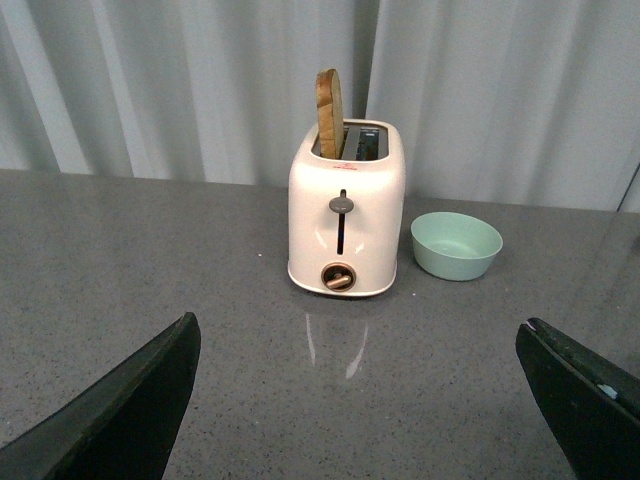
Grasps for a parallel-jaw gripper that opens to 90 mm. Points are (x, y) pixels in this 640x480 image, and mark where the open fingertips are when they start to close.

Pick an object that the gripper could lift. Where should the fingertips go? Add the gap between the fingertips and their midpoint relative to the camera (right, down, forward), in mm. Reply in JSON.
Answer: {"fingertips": [[467, 255], [514, 260]], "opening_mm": 60, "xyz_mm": [231, 17, 536]}

